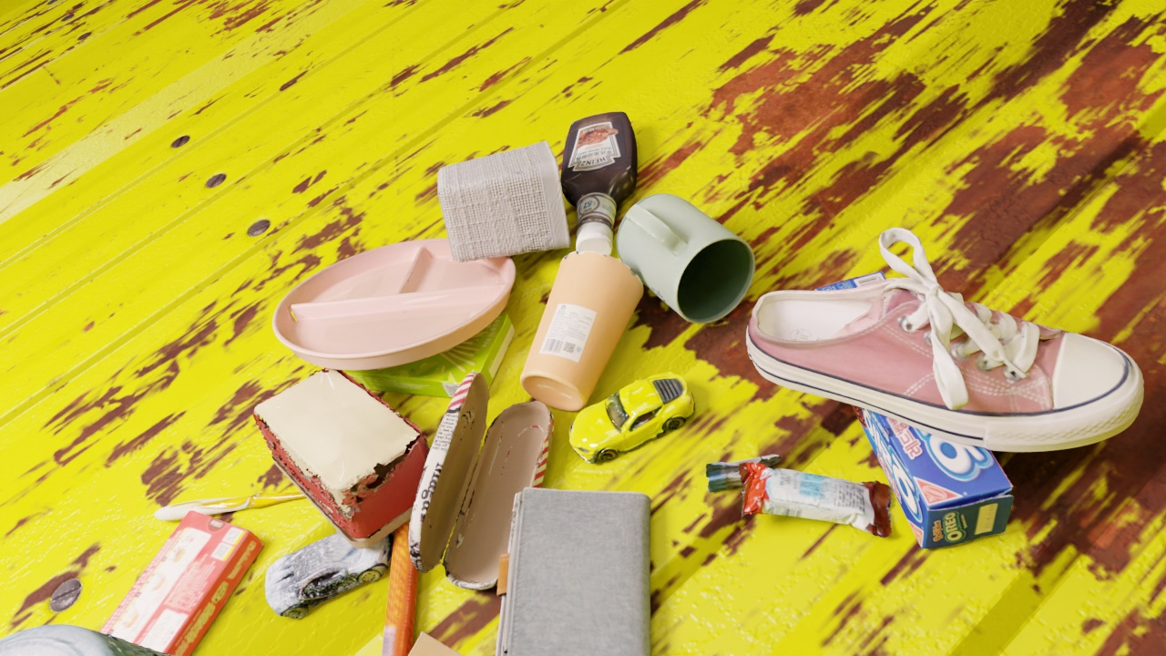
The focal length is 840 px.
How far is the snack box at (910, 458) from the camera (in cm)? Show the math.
Opposite edges: (850, 278), (976, 539)
True size ≈ 20.5 cm
Apparent size = √((976 - 850)² + (539 - 278)²) = 290 px
Distance = focal length × true size / apparent size = 840 × 20.5 / 290 = 59.4 cm
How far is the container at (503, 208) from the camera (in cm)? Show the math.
Opposite edges: (442, 218), (562, 192)
True size ≈ 12.0 cm
Apparent size = √((562 - 442)² + (218 - 192)²) = 123 px
Distance = focal length × true size / apparent size = 840 × 12.0 / 123 = 82.0 cm
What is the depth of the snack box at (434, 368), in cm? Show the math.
Opposite edges: (364, 386), (514, 329)
True size ≈ 15.0 cm
Apparent size = √((514 - 364)² + (386 - 329)²) = 160 px
Distance = focal length × true size / apparent size = 840 × 15.0 / 160 = 78.8 cm
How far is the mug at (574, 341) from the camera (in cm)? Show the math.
Opposite edges: (612, 256), (540, 401)
True size ≈ 13.8 cm
Apparent size = √((612 - 540)² + (401 - 256)²) = 162 px
Distance = focal length × true size / apparent size = 840 × 13.8 / 162 = 71.6 cm
